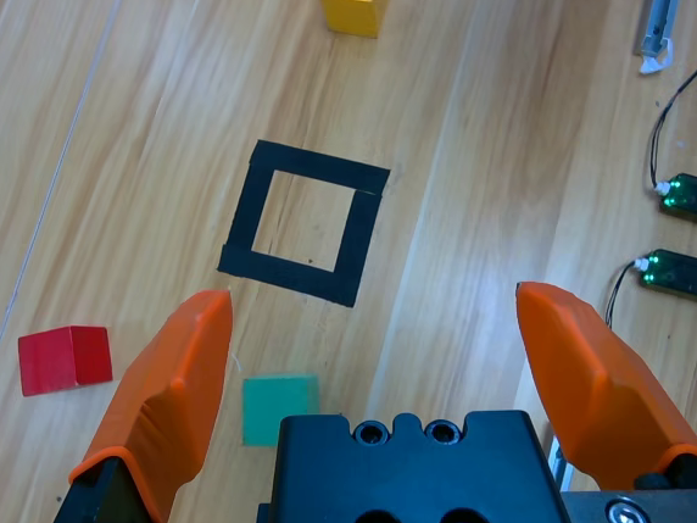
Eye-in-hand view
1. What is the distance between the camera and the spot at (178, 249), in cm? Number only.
35.4
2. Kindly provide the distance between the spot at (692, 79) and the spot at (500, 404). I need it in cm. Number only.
25.6
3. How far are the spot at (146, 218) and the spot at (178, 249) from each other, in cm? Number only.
3.6
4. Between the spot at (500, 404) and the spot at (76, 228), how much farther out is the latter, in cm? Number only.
5.9
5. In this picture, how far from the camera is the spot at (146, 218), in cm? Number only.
36.1
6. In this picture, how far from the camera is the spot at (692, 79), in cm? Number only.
32.9
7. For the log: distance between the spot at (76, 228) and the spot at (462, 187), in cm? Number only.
29.2
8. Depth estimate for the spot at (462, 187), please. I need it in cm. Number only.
33.5
